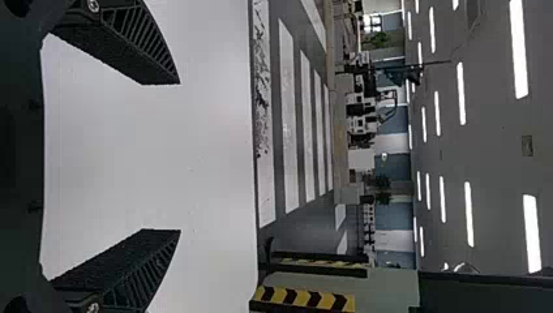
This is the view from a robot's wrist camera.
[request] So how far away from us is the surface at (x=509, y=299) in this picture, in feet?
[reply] Maybe 4.0 ft.
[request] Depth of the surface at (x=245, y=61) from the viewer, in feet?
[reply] I'd estimate 2.0 ft.
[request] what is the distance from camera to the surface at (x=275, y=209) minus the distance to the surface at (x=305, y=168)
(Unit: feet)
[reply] Something like -4.0 ft.
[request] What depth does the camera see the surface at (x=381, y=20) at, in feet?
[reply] Looks like 43.9 ft.
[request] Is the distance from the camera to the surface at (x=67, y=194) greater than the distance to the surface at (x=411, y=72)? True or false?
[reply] false
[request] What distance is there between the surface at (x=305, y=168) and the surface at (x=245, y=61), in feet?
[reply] 11.6 ft
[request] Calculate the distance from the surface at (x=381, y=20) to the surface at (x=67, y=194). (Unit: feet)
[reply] Just about 50.7 ft.
